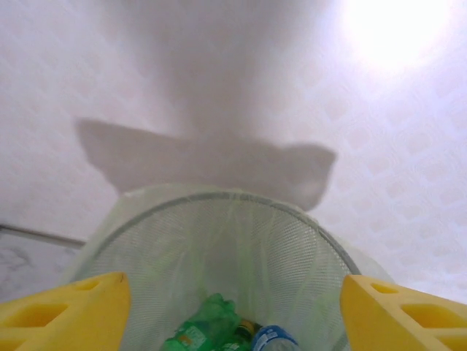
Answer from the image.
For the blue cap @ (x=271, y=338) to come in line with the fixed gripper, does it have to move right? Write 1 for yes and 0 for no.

0

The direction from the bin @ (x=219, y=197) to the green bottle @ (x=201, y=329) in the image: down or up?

Down.

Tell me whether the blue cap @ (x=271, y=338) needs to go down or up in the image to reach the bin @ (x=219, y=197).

Up.

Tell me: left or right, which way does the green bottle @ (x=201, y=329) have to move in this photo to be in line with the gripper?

Right.

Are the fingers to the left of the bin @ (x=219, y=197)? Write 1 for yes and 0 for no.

0

